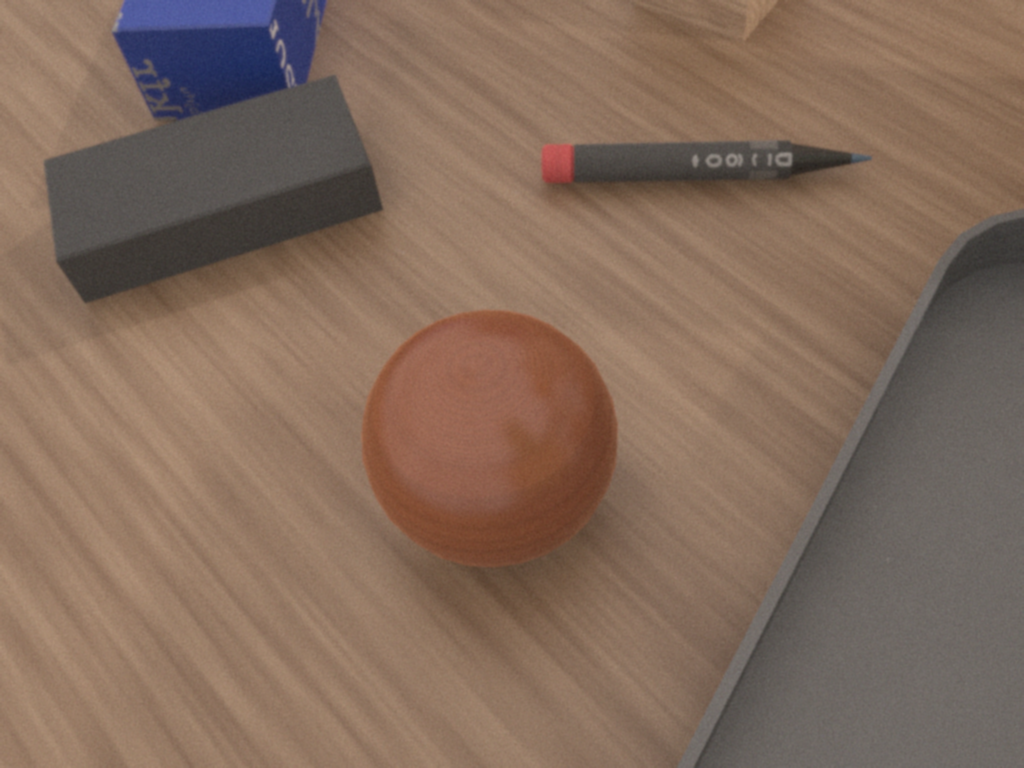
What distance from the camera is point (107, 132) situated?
33.5 cm

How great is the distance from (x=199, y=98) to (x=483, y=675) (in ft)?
0.687

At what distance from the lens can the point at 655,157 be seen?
0.294m

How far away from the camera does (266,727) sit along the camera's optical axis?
0.222 meters

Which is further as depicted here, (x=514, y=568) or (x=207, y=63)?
(x=207, y=63)

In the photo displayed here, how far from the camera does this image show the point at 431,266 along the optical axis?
0.957 feet

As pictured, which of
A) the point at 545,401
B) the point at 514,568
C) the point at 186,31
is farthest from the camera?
the point at 186,31

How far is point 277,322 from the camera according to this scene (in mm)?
285

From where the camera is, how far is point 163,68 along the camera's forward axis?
1.040 ft

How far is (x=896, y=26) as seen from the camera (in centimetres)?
33.3

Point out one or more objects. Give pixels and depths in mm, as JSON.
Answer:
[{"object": "ball", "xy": [489, 438], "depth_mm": 197}]

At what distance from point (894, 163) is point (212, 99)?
213 mm

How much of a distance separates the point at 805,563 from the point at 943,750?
0.047 m

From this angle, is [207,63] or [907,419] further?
[207,63]

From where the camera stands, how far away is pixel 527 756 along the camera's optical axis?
0.214 m

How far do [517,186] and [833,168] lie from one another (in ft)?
0.309

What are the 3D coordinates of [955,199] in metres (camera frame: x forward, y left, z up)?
(0.290, -0.127, 0.053)

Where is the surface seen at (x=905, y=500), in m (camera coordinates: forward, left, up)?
(0.236, -0.092, -0.027)
